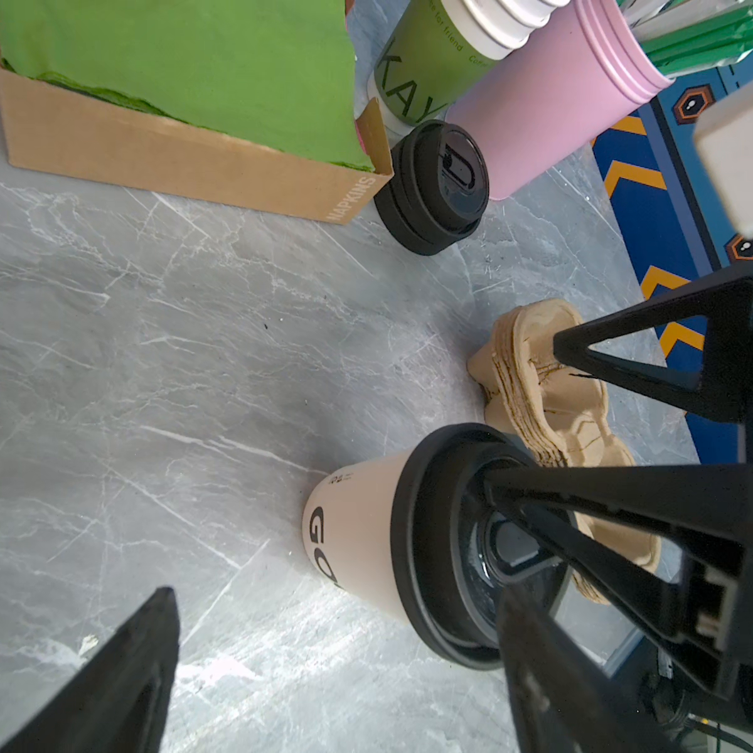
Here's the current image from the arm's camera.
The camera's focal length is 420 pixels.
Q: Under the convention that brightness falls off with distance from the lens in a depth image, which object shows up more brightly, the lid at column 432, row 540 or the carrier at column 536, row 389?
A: the lid
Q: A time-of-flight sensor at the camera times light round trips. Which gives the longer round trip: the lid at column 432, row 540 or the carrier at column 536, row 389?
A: the carrier
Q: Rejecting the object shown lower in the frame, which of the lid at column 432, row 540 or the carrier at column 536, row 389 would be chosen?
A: the carrier
